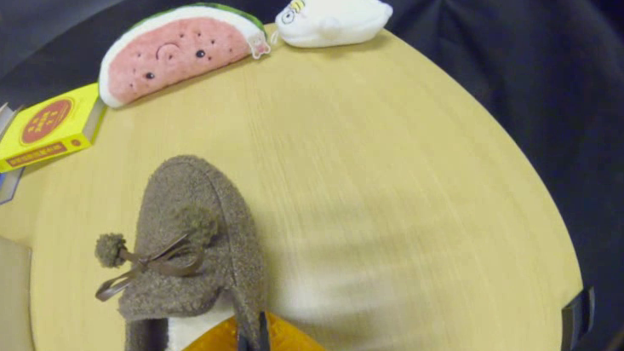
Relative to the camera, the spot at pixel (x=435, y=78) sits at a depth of 373 millimeters.
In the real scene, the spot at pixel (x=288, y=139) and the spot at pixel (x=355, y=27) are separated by 255 millimeters, point to point.
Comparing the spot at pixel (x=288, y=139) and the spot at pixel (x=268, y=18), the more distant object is the spot at pixel (x=268, y=18).
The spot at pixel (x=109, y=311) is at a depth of 189 millimeters.
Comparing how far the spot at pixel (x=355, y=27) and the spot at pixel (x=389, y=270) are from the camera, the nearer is the spot at pixel (x=389, y=270).
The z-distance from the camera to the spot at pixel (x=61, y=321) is 165 millimeters.
